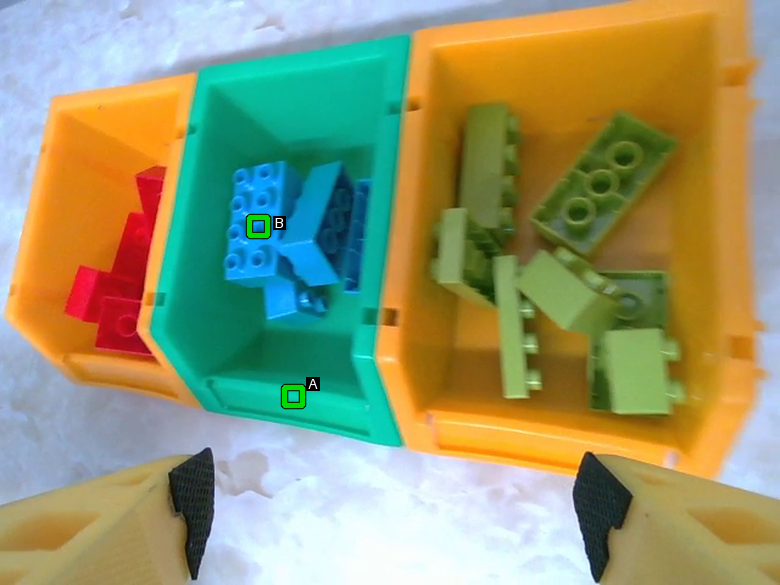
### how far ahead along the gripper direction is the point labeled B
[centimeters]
17.0 centimetres

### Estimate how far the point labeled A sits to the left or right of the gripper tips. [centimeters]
4.8 centimetres to the left

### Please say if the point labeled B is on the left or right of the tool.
left

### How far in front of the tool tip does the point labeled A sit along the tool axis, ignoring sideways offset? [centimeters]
12.3 centimetres

